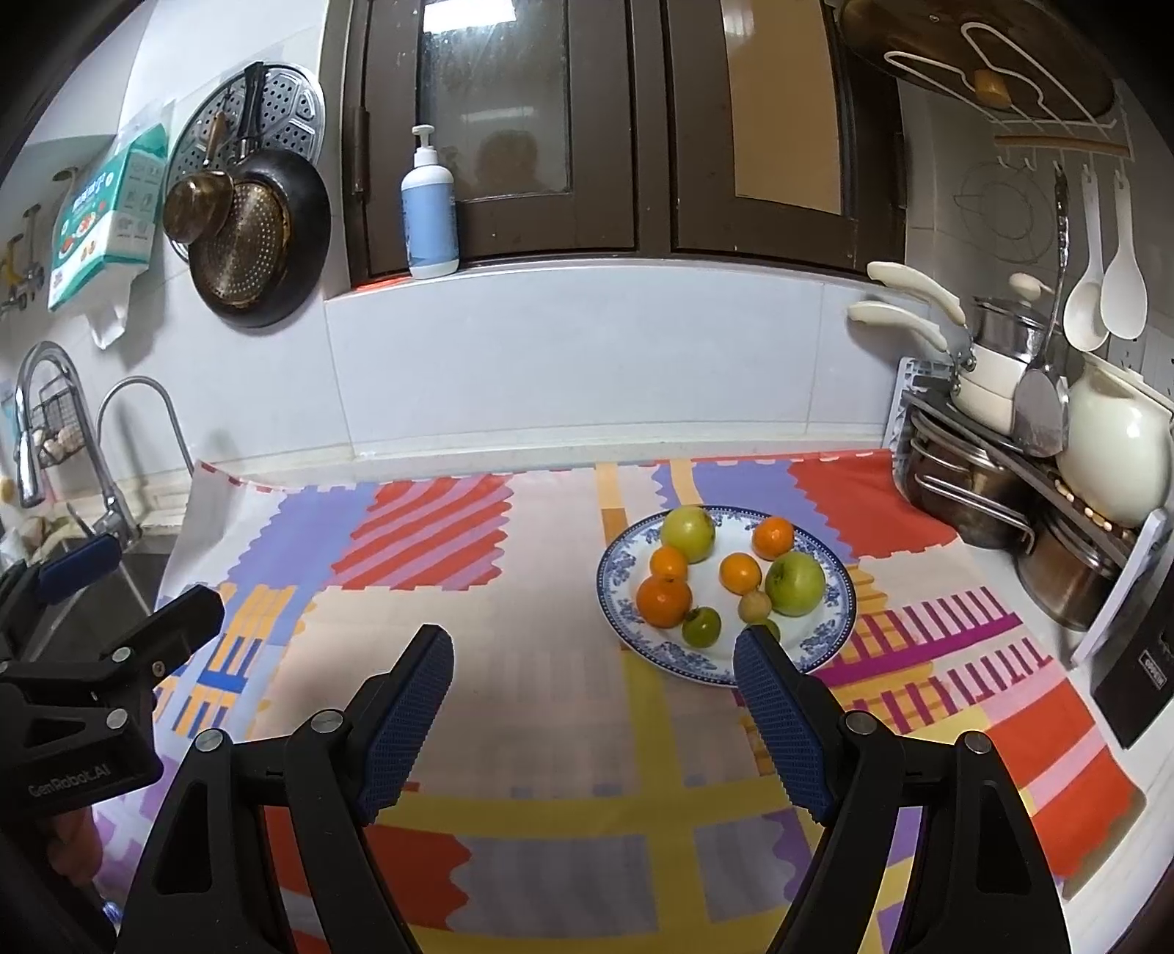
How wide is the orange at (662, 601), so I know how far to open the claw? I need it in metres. The real-world width of the orange at (662, 601) is close to 0.040 metres.
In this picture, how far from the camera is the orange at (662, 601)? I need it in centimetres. The estimated depth of the orange at (662, 601) from the camera is 31.6 centimetres.
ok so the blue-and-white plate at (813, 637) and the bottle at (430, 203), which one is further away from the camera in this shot Between the blue-and-white plate at (813, 637) and the bottle at (430, 203), the greater distance from the camera belongs to the bottle.
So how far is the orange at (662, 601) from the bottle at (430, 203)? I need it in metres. The segment joining the orange at (662, 601) and the bottle at (430, 203) has a length of 0.452 metres.
